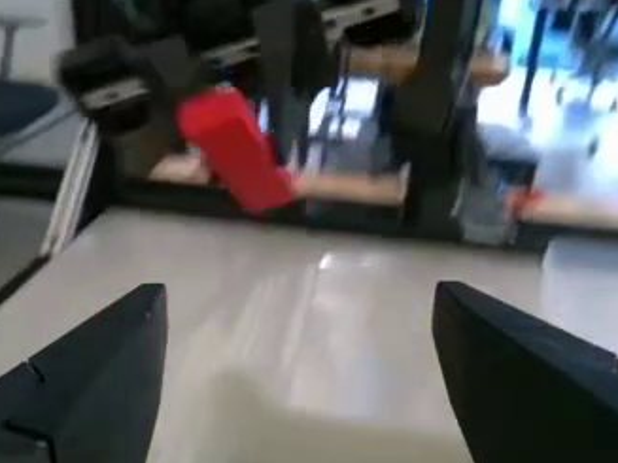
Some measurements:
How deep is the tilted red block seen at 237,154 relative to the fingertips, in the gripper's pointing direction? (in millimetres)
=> 145 millimetres
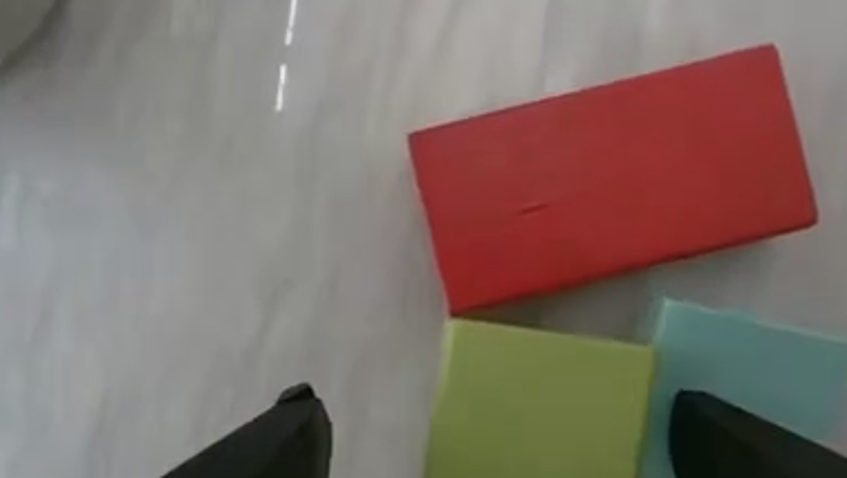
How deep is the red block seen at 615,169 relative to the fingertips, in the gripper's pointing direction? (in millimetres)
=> 17 millimetres
